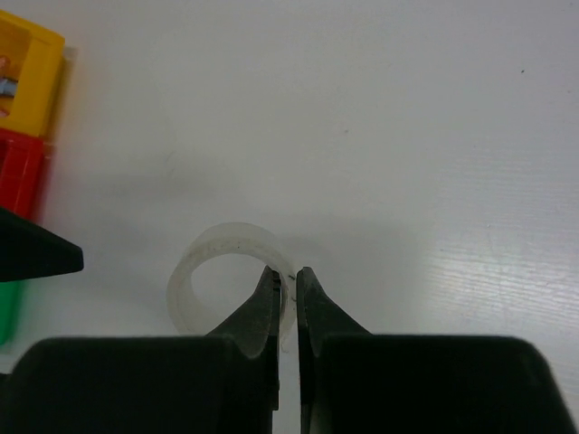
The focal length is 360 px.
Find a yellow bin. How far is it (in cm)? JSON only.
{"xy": [31, 49], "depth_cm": 38.2}
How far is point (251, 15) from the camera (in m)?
0.361
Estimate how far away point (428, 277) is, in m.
0.277
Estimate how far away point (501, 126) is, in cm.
27.7
